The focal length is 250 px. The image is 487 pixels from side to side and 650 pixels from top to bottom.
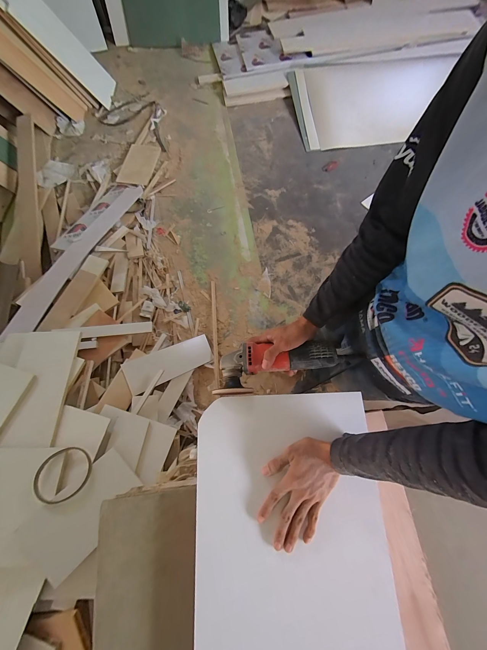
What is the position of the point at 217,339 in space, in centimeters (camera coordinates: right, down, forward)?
(-14.1, 7.9, 134.9)

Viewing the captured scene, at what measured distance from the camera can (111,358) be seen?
1163 mm

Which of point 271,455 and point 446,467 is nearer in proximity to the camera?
point 446,467

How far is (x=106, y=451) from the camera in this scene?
87.2 cm

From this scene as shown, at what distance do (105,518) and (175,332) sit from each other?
0.96 meters

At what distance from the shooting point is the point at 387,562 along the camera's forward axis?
0.43 m

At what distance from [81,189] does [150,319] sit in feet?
3.65

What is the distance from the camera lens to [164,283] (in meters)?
1.44

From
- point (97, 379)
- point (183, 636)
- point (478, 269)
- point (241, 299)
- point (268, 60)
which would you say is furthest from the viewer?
point (268, 60)

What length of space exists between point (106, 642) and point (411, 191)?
2.736 feet

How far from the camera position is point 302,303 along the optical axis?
4.723 ft

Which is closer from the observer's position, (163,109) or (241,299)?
(241,299)

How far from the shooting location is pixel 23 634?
2.351 feet

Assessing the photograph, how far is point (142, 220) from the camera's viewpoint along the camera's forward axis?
5.123 ft

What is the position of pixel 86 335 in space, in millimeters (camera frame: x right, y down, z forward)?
(-693, 48, 1088)

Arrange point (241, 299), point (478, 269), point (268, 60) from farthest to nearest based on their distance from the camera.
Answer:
point (268, 60) > point (241, 299) > point (478, 269)

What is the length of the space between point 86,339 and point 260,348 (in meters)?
0.93

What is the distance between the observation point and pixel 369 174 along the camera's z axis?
5.280 feet

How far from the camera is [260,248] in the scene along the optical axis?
1.51 m

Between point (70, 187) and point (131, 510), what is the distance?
2011 millimetres

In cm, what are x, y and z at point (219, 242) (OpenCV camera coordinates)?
(-15.0, -51.8, 154.8)

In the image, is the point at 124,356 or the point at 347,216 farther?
the point at 347,216

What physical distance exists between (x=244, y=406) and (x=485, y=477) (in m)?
0.34
